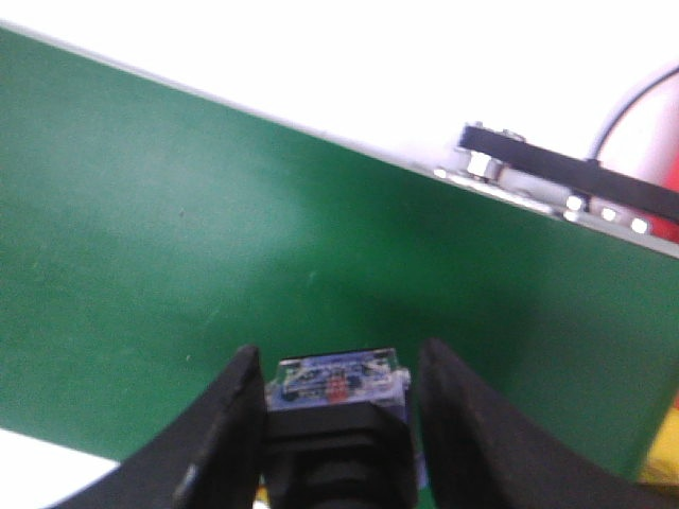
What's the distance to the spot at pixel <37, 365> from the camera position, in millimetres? 201
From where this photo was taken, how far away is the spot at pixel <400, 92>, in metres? 0.252
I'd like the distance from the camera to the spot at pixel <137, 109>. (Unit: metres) 0.184
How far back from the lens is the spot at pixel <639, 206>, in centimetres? 20.2
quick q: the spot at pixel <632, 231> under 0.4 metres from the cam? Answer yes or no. yes
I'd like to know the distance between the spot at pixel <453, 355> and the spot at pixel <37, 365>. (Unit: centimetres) 16.9
